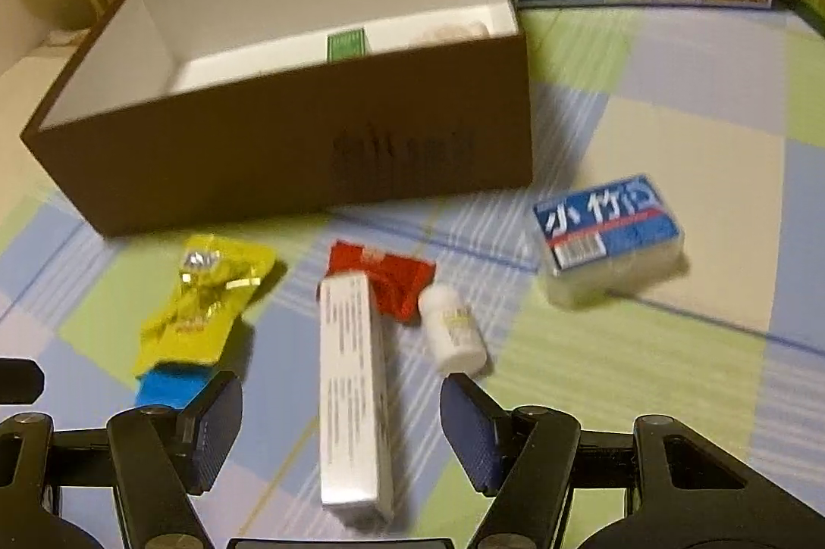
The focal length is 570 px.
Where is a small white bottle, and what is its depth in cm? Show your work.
Pixel: (453, 335)
Endpoints: (426, 339), (475, 321)
Span in pixels = sqrt((475 - 426)^2 + (339 - 321)^2) = 52 px
True span: about 2.7 cm
Distance from the camera = focal length * true span / span in pixels = 570 * 2.7 / 52 = 29.6 cm
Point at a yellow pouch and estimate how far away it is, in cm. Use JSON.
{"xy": [221, 273], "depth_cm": 37.3}
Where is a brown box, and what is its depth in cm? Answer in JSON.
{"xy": [204, 106], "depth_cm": 32.7}
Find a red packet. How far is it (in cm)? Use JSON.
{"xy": [398, 276], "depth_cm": 33.1}
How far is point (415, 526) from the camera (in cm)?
25.1
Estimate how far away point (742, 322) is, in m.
0.262
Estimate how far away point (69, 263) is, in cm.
44.2
